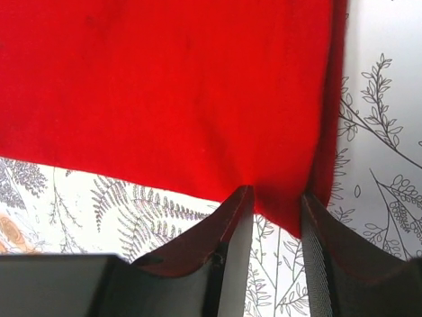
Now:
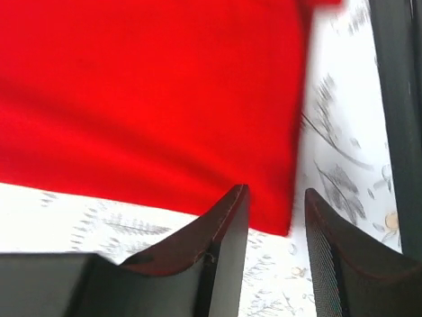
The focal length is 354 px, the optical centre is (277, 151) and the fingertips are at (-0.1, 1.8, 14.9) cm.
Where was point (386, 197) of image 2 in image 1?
out of view
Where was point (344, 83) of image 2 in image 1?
[403, 62]
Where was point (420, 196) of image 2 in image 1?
out of view
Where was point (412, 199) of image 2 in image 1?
out of view
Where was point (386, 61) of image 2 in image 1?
out of view
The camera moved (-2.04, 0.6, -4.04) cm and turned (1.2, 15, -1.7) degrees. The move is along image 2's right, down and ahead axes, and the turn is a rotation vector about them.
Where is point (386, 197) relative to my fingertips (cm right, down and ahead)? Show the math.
In image 1: out of view, so can't triangulate
Depth by eye ≈ 18.8 cm
Right of the camera = (x − centre x) × depth ÷ focal length = (386 − 277) × 18.8 ÷ 354 = 5.8 cm
Down from the camera = (y − centre y) × depth ÷ focal length = (197 − 151) × 18.8 ÷ 354 = 2.4 cm
Offset = (right, down, depth) − fingertips = (5.8, 2.4, 18.8) − (-0.1, 1.8, 14.9) = (5.9, 0.6, 3.9) cm
Between the fingers? no
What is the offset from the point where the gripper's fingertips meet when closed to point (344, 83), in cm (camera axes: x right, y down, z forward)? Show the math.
In image 1: (403, 62)
Lens distortion: small
Without the rotation = (403, 62) rotated by (-1.2, -15, 1.7) degrees = (307, 77)
Disparity in x = 307 − 344 = -37 px
Pixels from centre = 307 − 277 = 30 px
Depth = (focal length × move right − pixels from centre × move ahead) ÷ disparity = (354 × (-2.04) − 30 × (-4.04)) ÷ (-37) = (-722.16 − (-121.2)) ÷ (-37) = -600.96 ÷ (-37) = 16.2 cm
Right of the camera = (x − centre x) × depth ÷ focal length = (344 − 277) × 16.2 ÷ 354 = 3.1 cm
Down from the camera = (y − centre y) × depth ÷ focal length = (83 − 151) × 16.2 ÷ 354 = -3.1 cm
Offset = (right, down, depth) − fingertips = (3.1, -3.1, 16.2) − (-0.1, 1.8, 14.9) = (3.2, -4.9, 1.3) cm
Between the fingers? no
